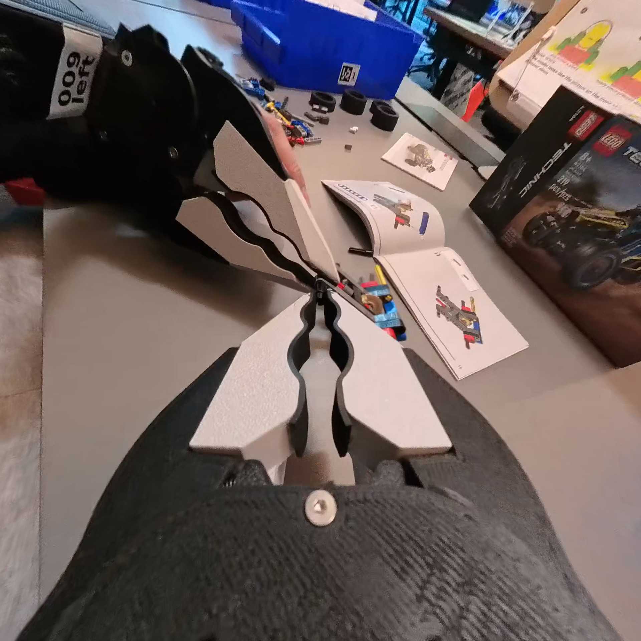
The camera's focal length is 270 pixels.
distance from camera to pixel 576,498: 7.2 in
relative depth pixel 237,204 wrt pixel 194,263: 2.0 in
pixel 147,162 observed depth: 5.9 in
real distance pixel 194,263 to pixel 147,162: 2.9 in
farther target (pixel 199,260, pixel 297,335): pixel 199,260
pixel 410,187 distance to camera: 14.9 in
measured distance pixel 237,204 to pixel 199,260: 3.3 in
